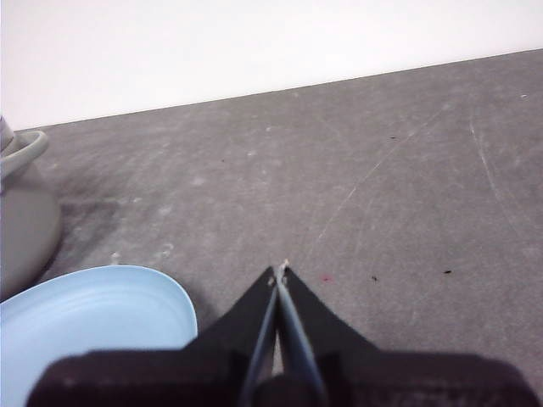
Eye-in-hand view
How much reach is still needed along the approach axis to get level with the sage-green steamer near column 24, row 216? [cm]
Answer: 18.9 centimeters
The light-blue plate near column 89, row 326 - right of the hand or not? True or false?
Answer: false
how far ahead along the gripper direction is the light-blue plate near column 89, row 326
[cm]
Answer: 12.5 centimeters
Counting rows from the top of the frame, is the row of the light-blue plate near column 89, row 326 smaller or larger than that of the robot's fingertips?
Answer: larger
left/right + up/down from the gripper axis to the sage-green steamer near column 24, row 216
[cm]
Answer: left: 21.8 centimeters and down: 5.9 centimeters
